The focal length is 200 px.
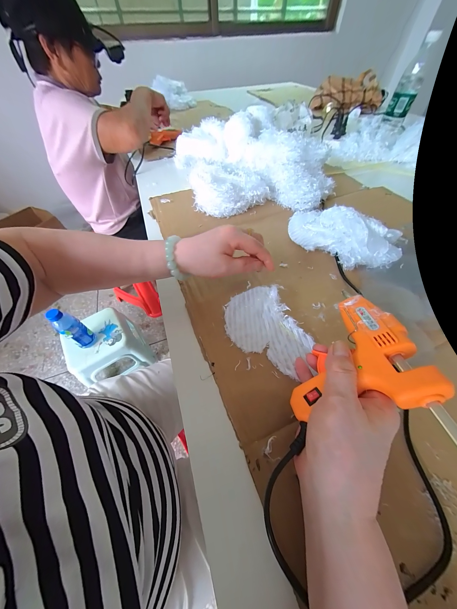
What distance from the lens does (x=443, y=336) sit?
25.7 cm

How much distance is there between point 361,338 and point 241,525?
0.339 meters

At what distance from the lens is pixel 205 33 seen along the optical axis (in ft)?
5.002

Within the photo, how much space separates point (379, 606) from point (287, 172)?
556 millimetres

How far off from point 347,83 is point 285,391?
1399mm

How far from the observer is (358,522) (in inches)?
4.66

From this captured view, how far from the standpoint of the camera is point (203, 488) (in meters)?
0.350

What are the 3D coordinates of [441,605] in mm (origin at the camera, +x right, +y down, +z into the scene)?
(150, 212, 138)

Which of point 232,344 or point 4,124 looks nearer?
point 232,344

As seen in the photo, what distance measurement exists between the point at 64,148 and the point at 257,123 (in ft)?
2.077

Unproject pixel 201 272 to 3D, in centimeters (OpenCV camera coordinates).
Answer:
(-3.3, -3.9, 23.9)

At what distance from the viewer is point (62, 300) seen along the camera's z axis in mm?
1319

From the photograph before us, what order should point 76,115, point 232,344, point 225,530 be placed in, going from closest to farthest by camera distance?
point 232,344 < point 225,530 < point 76,115

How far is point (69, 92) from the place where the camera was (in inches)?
22.39

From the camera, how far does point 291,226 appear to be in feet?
1.225

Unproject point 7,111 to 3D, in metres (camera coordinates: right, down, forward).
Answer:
(-0.788, -0.687, 0.700)

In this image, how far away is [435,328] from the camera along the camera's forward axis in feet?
0.855

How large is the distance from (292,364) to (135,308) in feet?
4.059

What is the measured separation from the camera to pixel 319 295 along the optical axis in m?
0.298

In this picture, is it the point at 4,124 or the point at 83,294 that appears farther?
the point at 83,294

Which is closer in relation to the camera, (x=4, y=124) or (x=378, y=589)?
(x=378, y=589)

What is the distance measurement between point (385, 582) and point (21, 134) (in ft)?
4.467

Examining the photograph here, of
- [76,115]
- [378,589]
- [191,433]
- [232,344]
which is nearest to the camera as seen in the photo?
[378,589]
